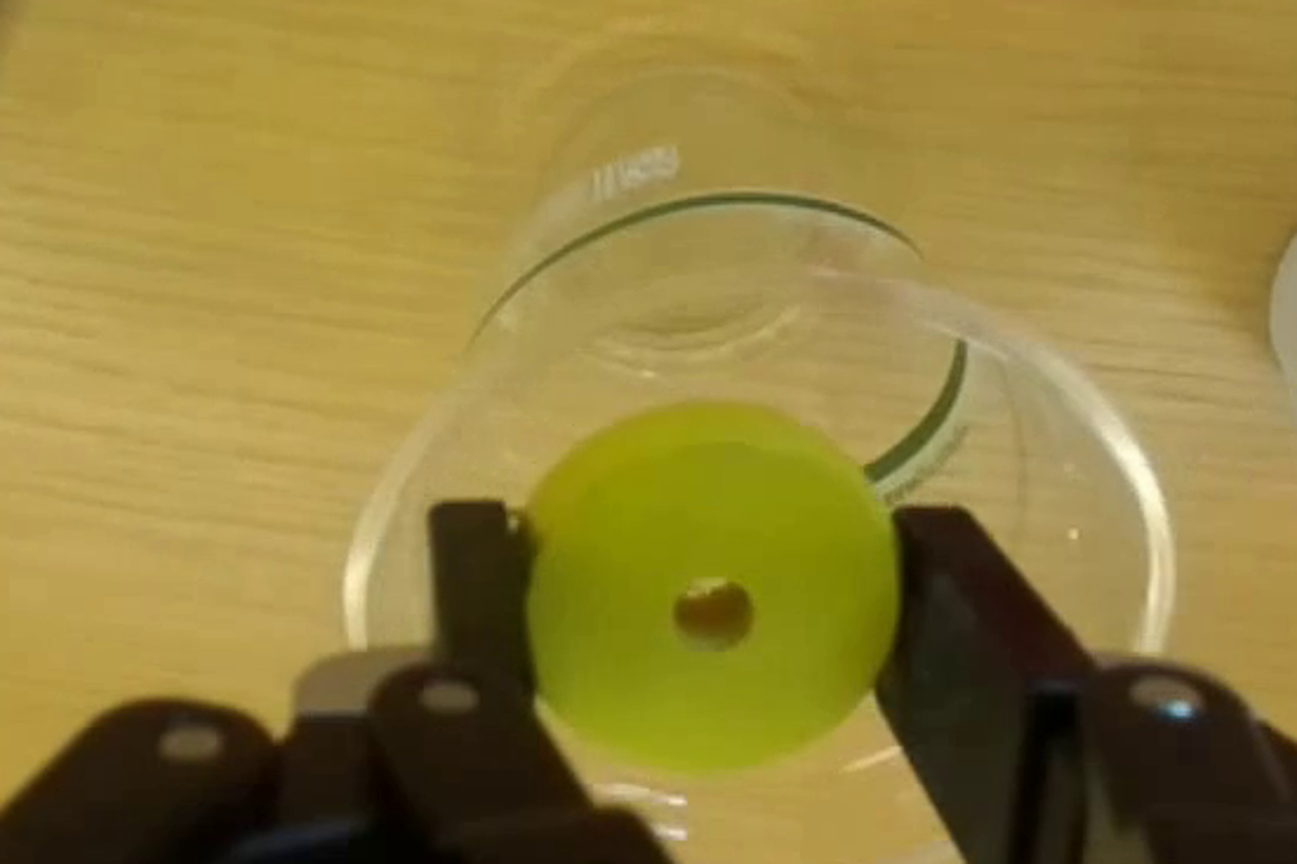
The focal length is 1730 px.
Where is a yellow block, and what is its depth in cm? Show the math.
Pixel: (714, 500)
Endpoints: (709, 401), (716, 773)
Apparent size = √((716 − 709)² + (773 − 401)²) = 372 px
Actual size ≈ 3.7 cm
Depth = focal length × actual size ÷ apparent size = 1730 × 3.7 ÷ 372 = 17.2 cm
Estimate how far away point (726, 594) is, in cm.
17.2
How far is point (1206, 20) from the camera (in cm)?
27.0
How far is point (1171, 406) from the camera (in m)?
0.31
